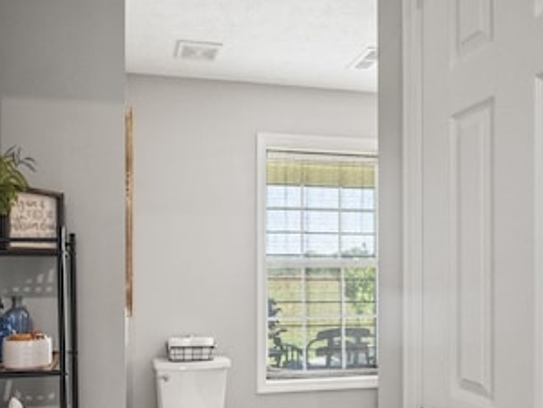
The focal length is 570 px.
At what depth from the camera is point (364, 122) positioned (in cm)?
394

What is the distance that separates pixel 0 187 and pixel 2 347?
19.0 inches

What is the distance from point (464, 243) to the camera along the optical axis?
48.9 inches

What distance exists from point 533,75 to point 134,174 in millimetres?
2681

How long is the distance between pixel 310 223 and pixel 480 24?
8.75 ft

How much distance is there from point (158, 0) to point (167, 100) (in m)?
0.88

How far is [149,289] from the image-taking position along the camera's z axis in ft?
11.0

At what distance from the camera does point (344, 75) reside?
12.0 feet

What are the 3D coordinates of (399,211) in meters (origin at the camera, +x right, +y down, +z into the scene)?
(0.32, 0.02, 1.50)

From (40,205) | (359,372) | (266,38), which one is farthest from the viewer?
(359,372)

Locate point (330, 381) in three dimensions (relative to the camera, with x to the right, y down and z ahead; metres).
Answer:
(0.38, 1.16, 3.64)

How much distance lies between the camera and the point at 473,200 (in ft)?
4.01

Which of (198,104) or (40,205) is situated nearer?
(40,205)

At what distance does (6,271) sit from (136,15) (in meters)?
1.49

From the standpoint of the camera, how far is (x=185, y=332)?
340 cm

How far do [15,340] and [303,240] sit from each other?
239 cm

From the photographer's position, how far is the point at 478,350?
3.83 ft

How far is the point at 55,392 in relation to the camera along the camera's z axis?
1902 millimetres

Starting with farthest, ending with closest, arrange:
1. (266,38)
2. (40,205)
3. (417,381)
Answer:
1. (266,38)
2. (40,205)
3. (417,381)

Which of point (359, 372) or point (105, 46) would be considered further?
point (359, 372)

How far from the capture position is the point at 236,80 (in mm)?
3681

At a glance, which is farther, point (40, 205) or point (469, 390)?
point (40, 205)

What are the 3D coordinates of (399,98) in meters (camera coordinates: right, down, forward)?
(0.32, -0.26, 1.53)
